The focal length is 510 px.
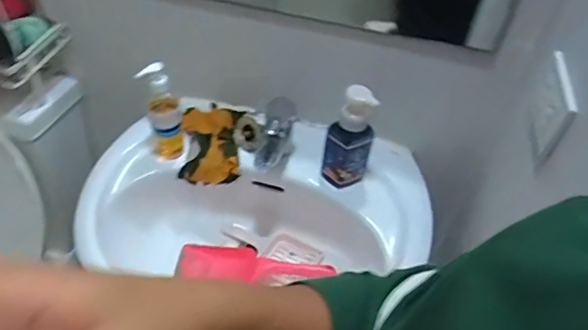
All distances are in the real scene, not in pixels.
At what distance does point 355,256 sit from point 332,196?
0.109 m

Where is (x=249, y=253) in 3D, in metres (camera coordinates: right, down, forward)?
(-0.076, 0.153, 0.880)

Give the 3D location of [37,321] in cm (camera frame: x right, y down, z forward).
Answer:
(-8.6, 5.3, 17.0)

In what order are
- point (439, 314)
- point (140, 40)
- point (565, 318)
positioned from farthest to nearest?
point (140, 40) → point (439, 314) → point (565, 318)

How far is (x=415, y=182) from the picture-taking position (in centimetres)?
90.6

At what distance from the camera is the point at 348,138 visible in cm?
79.4

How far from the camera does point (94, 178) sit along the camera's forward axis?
2.666ft

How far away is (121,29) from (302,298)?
2.841 ft

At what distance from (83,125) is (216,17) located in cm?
38.0

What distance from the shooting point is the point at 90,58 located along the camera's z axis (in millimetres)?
1046

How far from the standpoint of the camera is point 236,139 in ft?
3.022

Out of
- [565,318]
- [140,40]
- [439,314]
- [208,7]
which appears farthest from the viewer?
[140,40]

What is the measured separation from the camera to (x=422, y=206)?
875 millimetres

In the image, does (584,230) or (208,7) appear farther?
(208,7)

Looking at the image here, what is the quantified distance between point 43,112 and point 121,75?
0.195 m

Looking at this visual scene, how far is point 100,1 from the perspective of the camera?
3.181ft

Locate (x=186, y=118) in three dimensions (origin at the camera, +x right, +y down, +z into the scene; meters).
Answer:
(-0.198, -0.085, 0.942)

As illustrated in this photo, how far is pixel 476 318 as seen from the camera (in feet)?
0.641

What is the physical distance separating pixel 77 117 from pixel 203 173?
35.3 centimetres

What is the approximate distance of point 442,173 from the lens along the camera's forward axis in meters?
0.915

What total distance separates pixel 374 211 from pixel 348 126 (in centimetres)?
15.6

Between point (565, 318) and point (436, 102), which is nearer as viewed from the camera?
point (565, 318)

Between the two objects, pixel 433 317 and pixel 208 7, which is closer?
pixel 433 317
